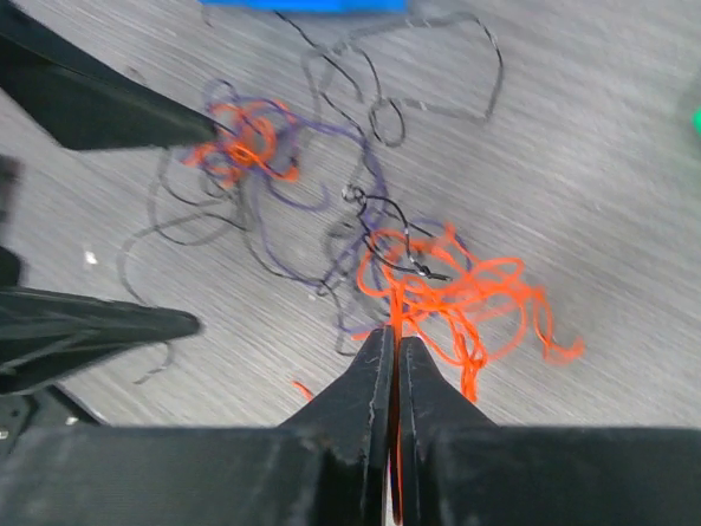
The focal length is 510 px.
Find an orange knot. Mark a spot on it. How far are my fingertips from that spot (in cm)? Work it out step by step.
Where the fingertips would meet: at (395, 343), depth ≈ 14.9 cm
Orange knot: at (245, 147), depth ≈ 36.9 cm
Ahead = object depth - fingertip depth = 36.9 - 14.9 = 22.0 cm
Right of the fingertips ≈ -11.3 cm
Down from the fingertips ≈ -11.7 cm
Total distance = sqrt(ahead^2 + right^2 + down^2) = sqrt(22.0^2 + (-11.3)^2 + (-11.7)^2) = 27.4 cm
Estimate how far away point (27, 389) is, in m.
0.20
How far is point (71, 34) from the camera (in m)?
0.42
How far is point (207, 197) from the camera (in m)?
0.38
